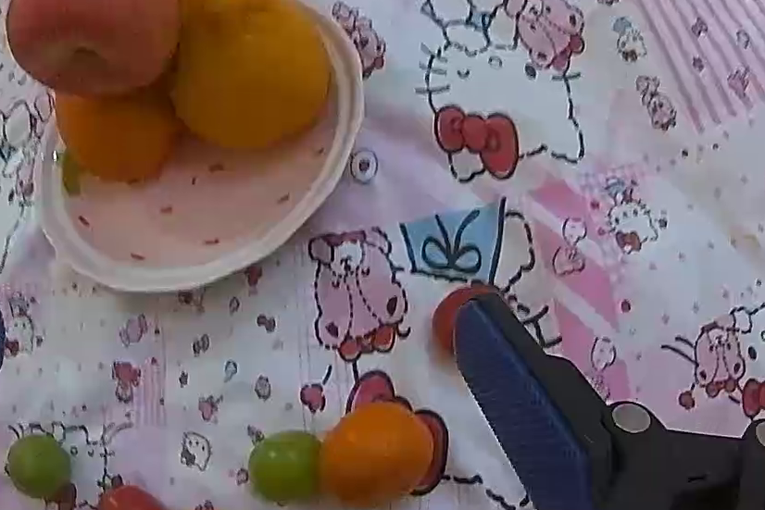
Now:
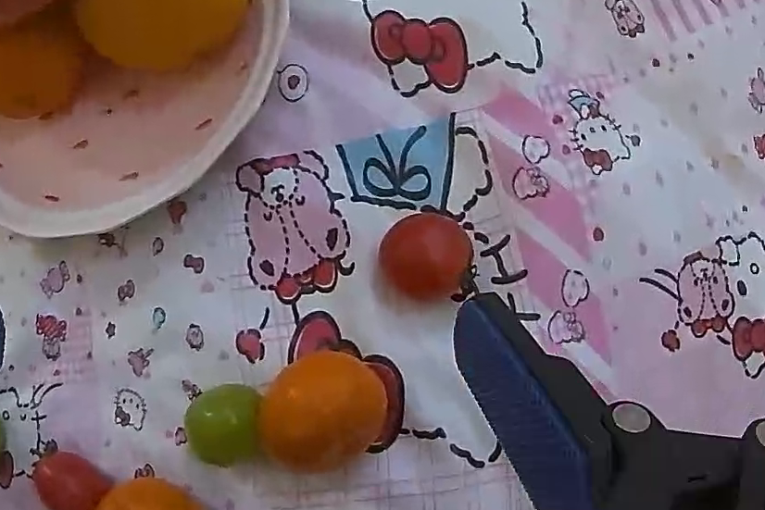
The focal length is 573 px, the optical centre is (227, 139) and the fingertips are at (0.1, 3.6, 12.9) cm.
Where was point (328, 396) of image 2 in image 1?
[377, 439]
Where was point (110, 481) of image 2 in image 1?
out of view
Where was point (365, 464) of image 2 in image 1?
[409, 505]
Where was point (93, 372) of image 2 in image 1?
[163, 416]
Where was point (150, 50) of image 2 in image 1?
[238, 131]
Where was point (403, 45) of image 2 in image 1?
[462, 137]
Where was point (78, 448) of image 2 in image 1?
[143, 483]
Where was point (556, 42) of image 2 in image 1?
[597, 135]
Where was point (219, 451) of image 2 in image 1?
[278, 490]
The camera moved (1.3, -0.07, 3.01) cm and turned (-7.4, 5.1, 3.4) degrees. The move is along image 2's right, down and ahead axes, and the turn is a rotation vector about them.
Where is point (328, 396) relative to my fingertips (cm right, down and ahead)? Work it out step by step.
Same point in image 1: (377, 439)
Lens distortion: too large to triangulate
Depth ≈ 16.9 cm
Right of the camera ≈ 3.2 cm
Down from the camera ≈ 8.3 cm
From the fingertips = (right, down, depth) - fingertips = (3.2, 8.3, 16.9) - (0.1, 3.6, 12.9) = (3.1, 4.7, 4.0) cm
If I closed now, would that point be between the fingertips? no
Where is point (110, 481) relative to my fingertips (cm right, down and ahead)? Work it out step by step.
Same point in image 1: out of view, so can't triangulate
Depth ≈ 20.8 cm
Right of the camera ≈ -5.0 cm
Down from the camera ≈ 14.6 cm
From the fingertips = (right, down, depth) - fingertips = (-5.0, 14.6, 20.8) - (0.1, 3.6, 12.9) = (-5.1, 11.0, 7.9) cm
If I closed now, would that point be between the fingertips? no
